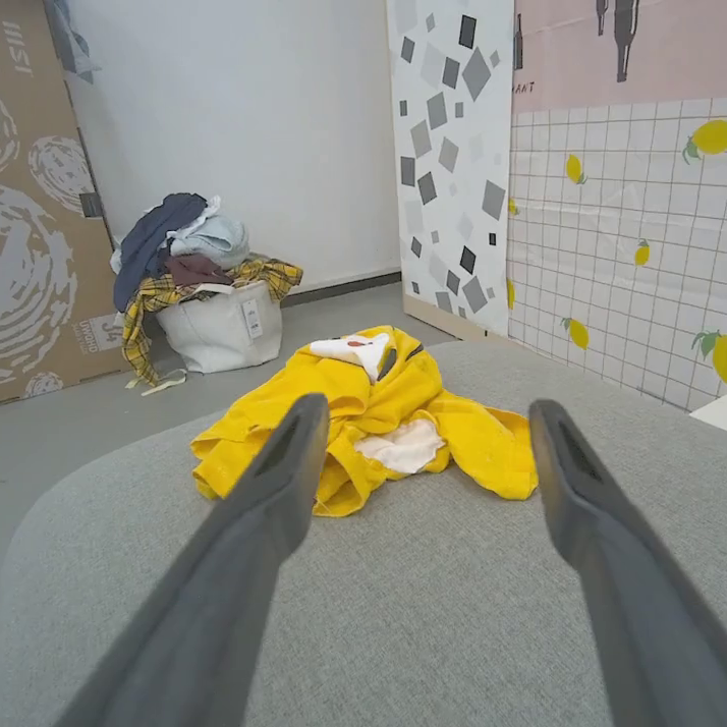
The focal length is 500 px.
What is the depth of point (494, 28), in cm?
106.2
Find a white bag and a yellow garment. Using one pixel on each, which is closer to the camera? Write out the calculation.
White bag: pixel (221, 329), depth ≈ 139.0 cm
Yellow garment: pixel (484, 434), depth ≈ 34.2 cm
Compare the depths: 34.2 < 139.0
Closer to the camera: yellow garment
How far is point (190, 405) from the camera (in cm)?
129.3
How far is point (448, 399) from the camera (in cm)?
38.6
